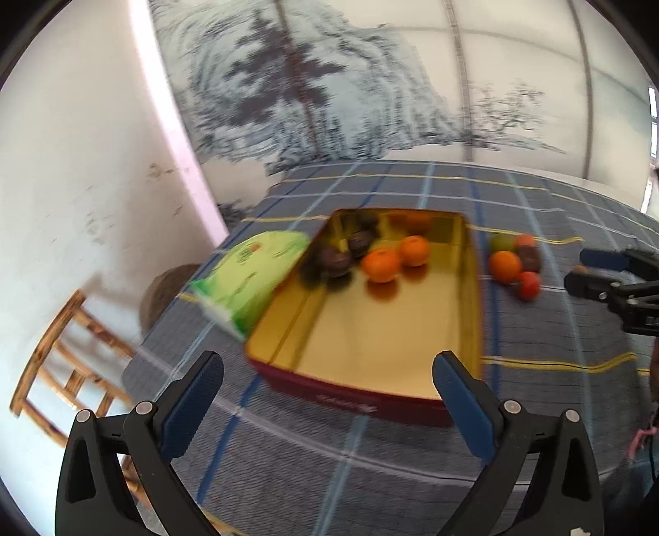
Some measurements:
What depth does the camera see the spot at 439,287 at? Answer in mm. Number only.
261
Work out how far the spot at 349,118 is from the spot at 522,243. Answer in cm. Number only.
64.4
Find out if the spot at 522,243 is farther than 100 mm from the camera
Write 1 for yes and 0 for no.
1
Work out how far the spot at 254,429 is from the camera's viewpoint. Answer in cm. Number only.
18.2
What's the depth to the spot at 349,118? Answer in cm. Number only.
67.0
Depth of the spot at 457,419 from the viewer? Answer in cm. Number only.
7.4
